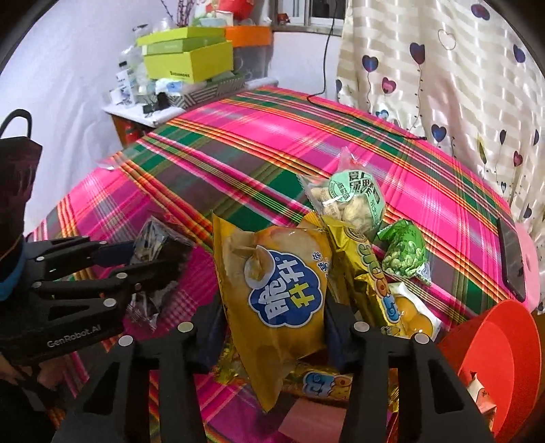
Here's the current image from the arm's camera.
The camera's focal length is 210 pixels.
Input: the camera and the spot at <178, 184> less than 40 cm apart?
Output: yes
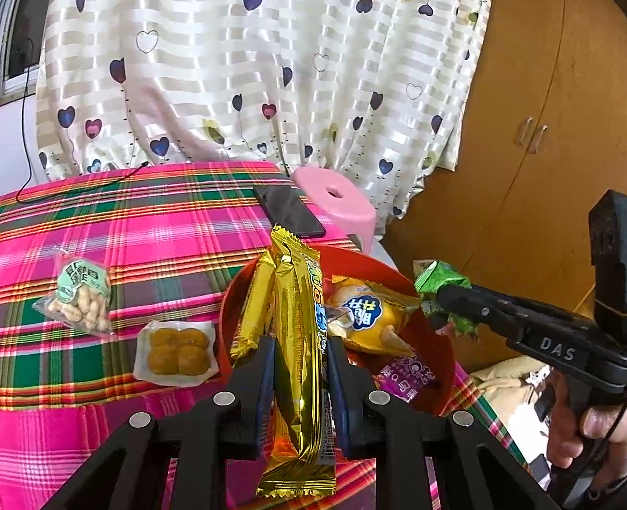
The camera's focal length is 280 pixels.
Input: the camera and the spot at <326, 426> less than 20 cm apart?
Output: yes
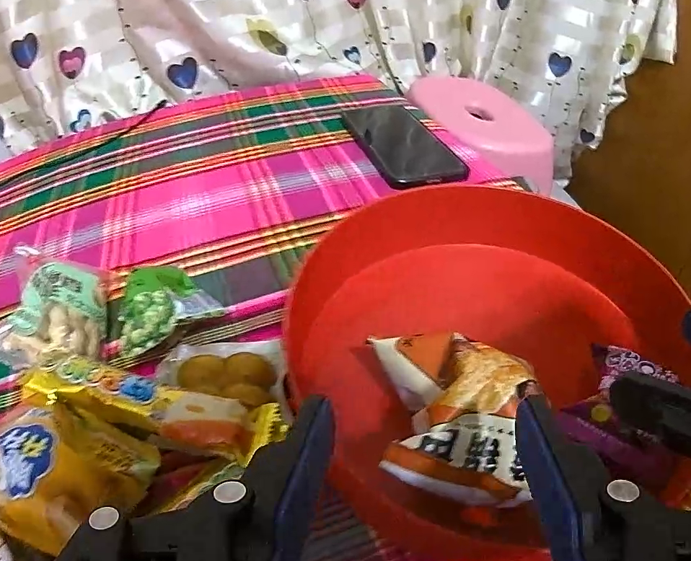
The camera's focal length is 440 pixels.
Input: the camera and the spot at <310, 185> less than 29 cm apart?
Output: no
